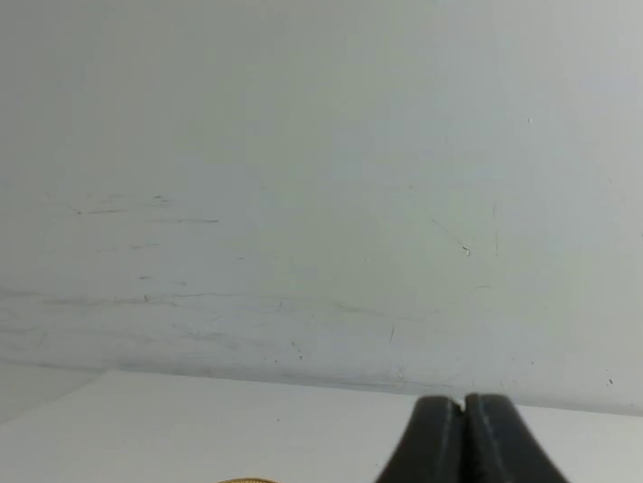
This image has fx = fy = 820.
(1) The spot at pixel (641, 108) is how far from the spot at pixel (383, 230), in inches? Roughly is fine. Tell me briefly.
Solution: Close to 12 inches.
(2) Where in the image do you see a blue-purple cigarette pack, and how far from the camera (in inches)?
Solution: I can't see the blue-purple cigarette pack here.
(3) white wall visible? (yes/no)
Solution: Yes.
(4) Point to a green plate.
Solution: I don't see a green plate.
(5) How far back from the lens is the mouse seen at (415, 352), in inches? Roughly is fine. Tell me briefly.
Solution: This photo doesn't show any mouse.
